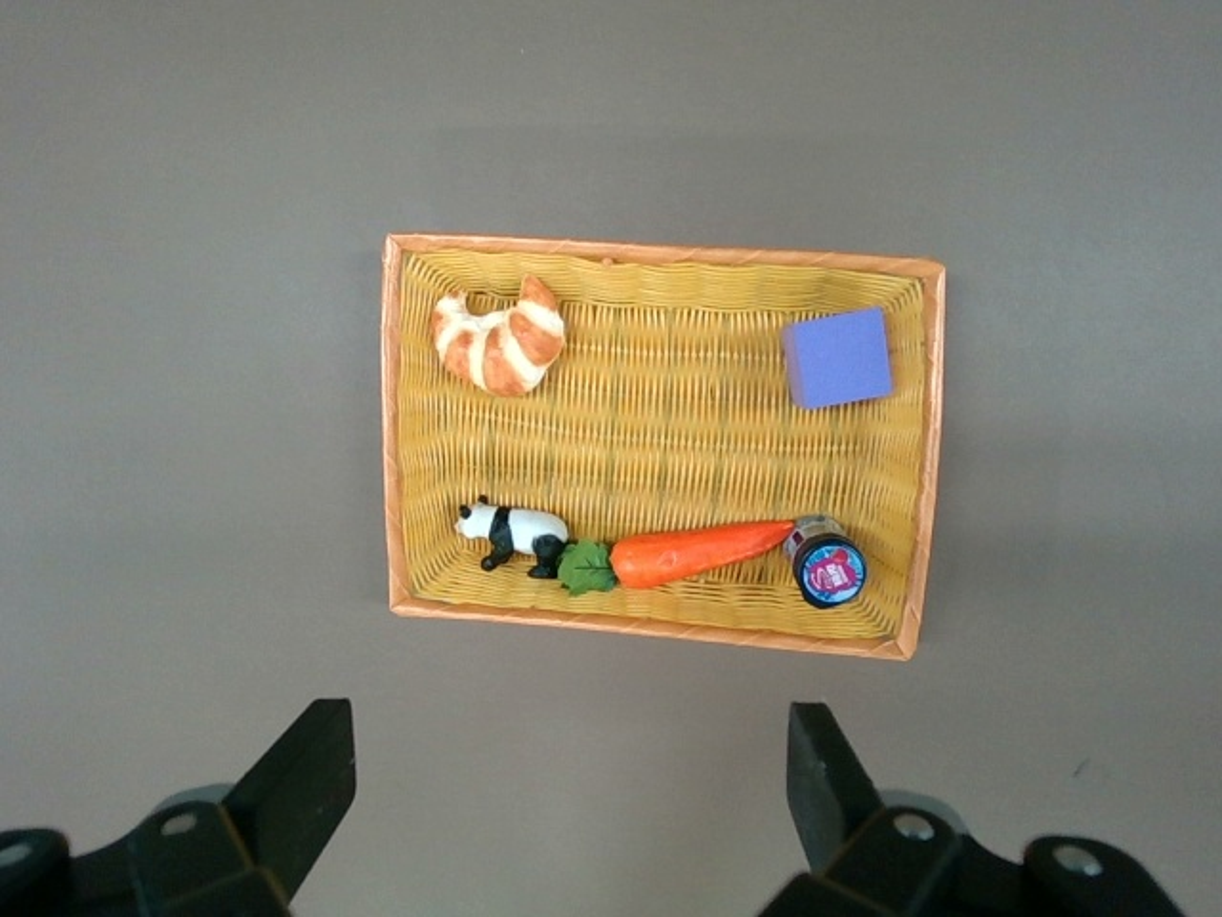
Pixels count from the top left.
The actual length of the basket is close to 398 mm.
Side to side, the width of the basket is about 279 mm.
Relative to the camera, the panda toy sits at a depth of 577 mm.
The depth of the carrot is 568 mm.
